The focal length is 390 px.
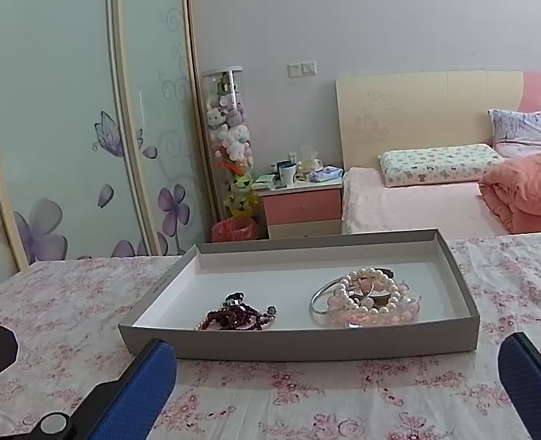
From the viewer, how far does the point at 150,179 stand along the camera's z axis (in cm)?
185.0

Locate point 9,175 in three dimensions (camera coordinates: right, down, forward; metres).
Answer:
(-0.825, -0.137, 1.007)

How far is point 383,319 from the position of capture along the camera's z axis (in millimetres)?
329

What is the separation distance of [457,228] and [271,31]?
1.676 meters

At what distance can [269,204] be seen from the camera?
2.186 m

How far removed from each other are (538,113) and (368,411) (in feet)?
7.828

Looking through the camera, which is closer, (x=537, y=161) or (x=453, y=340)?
(x=453, y=340)

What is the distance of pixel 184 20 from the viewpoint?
222.1 centimetres

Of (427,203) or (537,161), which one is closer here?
(537,161)

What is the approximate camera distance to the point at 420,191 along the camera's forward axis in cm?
171.2

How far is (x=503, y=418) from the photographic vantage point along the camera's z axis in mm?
200

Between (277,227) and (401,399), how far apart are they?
1971 millimetres

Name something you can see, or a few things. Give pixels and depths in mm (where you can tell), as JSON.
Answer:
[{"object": "shallow grey tray", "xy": [301, 351], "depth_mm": 305}, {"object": "silver bangle", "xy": [318, 301]}, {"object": "dark red bead string", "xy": [235, 316]}]

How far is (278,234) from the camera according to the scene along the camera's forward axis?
2.222 metres

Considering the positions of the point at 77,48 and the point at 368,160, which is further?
the point at 368,160

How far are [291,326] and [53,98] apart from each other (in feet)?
4.255

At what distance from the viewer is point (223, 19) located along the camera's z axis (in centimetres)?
225.8

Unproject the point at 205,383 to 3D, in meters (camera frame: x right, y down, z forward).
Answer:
(-0.058, 0.136, 0.304)
